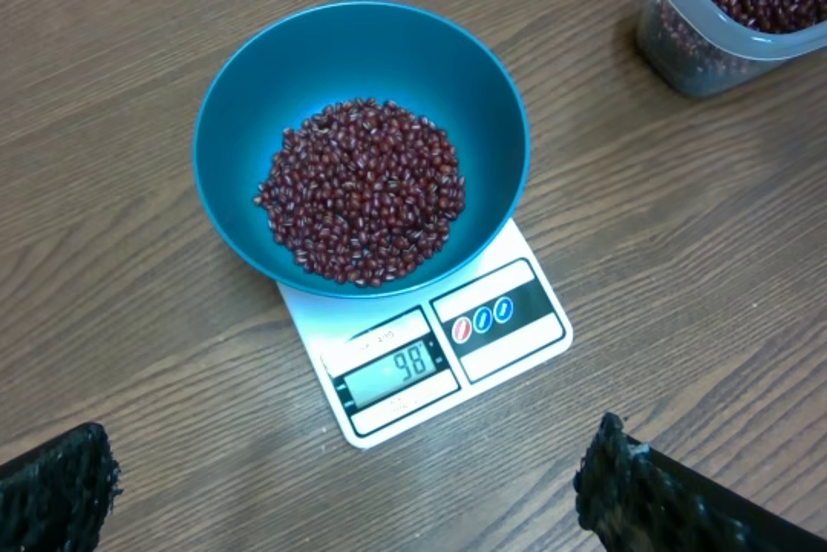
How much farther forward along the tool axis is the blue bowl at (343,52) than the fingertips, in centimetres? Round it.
25 centimetres
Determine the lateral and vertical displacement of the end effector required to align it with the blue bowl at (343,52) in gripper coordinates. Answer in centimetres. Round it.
left: 1 centimetre / up: 6 centimetres
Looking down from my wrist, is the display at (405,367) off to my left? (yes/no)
no
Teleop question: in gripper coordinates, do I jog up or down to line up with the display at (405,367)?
down
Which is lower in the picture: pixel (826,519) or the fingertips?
pixel (826,519)
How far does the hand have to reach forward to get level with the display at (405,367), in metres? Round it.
0.17 metres
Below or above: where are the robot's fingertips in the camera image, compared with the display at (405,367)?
below
